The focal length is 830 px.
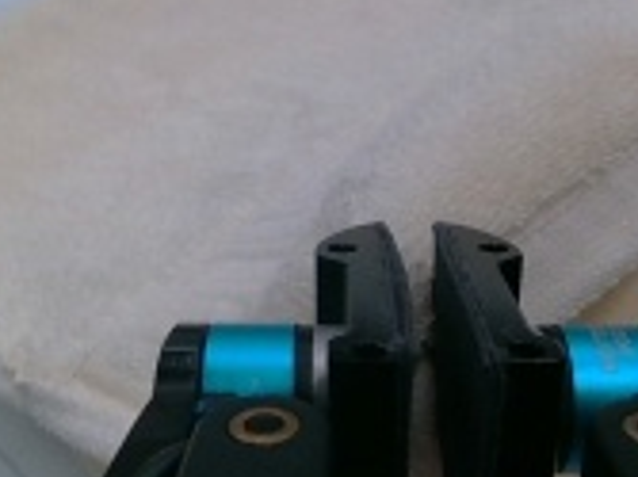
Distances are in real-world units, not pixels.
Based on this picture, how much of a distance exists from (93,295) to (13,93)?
9.7 centimetres

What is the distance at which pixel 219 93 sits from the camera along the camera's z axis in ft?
0.846

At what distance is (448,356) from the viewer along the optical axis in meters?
0.095

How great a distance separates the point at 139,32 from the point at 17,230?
0.091 metres

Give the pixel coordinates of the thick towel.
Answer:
[380,47]

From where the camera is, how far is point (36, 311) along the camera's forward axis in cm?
21.1

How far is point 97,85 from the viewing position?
0.887 ft

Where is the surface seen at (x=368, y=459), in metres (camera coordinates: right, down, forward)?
(0.005, 0.022, 0.081)

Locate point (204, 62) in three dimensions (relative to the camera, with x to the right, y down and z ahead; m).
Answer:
(-0.037, -0.057, 0.270)

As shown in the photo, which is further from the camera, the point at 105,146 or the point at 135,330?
the point at 105,146

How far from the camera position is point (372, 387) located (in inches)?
3.16

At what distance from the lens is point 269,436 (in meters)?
0.070

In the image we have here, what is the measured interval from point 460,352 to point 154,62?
20.9 cm

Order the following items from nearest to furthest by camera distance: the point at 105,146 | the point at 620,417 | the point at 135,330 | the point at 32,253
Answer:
the point at 620,417 < the point at 135,330 < the point at 32,253 < the point at 105,146

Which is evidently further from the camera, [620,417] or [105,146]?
[105,146]

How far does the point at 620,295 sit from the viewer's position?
0.226m

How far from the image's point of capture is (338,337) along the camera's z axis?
84mm

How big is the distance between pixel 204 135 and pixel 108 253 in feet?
0.158
